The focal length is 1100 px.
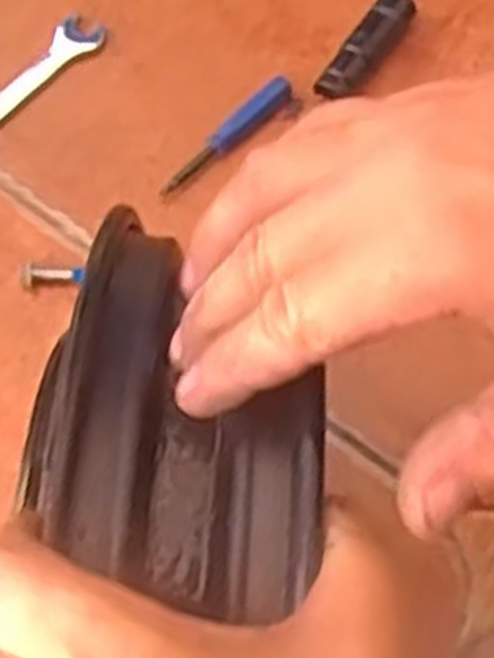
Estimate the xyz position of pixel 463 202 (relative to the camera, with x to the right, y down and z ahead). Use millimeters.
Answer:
(48, -28, 249)

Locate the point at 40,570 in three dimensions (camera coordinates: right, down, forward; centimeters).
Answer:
(-4.6, 5.4, 24.6)

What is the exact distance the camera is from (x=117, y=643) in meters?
0.229

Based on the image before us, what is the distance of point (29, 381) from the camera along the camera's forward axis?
0.560 m

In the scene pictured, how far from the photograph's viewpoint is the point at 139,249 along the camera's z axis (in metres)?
0.383

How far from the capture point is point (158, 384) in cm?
31.3

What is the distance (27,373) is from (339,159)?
12.60 inches

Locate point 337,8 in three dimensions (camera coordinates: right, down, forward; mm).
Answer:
(52, -186, 637)

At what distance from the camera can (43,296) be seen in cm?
57.5

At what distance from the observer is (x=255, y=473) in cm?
29.6

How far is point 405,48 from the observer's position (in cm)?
63.6

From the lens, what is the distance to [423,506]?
0.253 metres

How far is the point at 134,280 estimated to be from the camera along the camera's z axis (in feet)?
1.203
